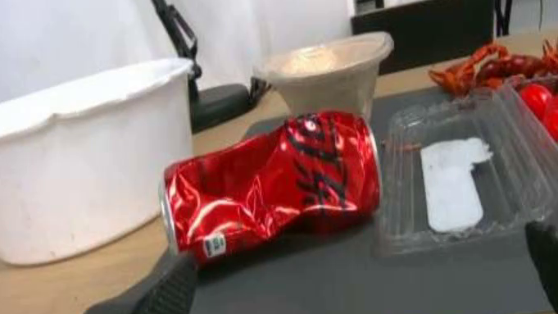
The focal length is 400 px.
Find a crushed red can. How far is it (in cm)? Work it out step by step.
Position in the image: (307, 175)
Edge pixels: (162, 212), (377, 158)
Span in pixels = sqrt((377 - 162)**2 + (212 - 158)**2) = 222 px
Actual span ~ 13.6 cm
Depth = focal length * actual span / span in pixels = 400 * 13.6 / 222 = 24.5 cm
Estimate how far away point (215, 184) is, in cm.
25.5
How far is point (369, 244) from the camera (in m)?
0.256
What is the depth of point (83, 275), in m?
0.311
